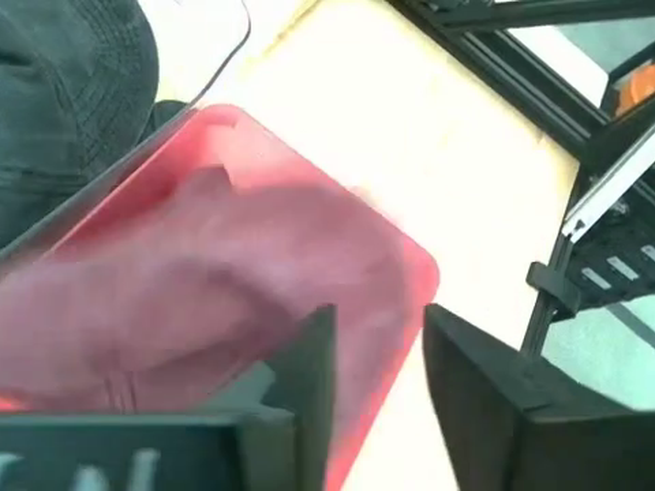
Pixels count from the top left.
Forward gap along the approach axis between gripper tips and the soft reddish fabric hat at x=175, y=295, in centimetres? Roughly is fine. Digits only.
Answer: 13
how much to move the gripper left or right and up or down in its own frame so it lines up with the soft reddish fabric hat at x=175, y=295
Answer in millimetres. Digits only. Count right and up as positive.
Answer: (-105, -54)
